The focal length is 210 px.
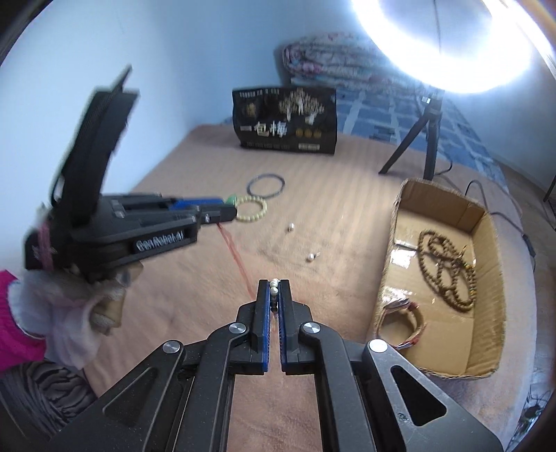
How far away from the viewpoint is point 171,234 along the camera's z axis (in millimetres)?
119

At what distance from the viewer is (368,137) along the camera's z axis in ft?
1.667

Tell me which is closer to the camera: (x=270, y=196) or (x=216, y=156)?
(x=270, y=196)

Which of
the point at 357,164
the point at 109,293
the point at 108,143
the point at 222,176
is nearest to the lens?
the point at 108,143

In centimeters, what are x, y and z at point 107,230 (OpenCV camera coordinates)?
(-8.8, 0.0, 8.9)

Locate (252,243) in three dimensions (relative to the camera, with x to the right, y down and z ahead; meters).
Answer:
(-0.031, 0.020, 0.320)

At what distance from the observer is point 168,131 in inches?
21.40

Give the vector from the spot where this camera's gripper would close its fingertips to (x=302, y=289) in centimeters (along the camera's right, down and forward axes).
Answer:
(3.6, 3.7, 13.3)

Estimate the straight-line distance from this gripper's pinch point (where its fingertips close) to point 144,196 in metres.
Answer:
0.145

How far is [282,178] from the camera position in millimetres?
408

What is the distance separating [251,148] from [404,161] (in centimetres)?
37.0

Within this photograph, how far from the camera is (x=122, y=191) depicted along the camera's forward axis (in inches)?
18.55

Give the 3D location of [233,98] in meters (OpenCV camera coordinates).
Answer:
(-0.093, -0.306, 0.422)

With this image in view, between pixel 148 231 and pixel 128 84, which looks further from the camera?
pixel 128 84

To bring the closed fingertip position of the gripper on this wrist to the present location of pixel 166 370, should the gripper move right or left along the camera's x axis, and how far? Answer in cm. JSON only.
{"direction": "left", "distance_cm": 3.6}

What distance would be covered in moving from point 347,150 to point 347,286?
32.8 centimetres

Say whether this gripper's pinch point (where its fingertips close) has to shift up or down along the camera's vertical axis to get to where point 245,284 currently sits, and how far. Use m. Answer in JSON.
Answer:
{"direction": "down", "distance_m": 0.035}

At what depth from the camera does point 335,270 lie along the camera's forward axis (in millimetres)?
271

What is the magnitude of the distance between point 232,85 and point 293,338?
89.4 centimetres

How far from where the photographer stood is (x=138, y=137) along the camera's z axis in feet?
1.513

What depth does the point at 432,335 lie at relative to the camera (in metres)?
0.180

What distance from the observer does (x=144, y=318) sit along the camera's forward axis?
0.858 ft

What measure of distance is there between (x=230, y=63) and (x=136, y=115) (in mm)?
448

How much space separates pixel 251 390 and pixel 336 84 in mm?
1176

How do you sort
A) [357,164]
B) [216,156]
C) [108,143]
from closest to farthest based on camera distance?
[108,143] < [357,164] < [216,156]

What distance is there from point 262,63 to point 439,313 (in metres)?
1.113

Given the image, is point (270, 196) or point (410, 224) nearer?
point (410, 224)
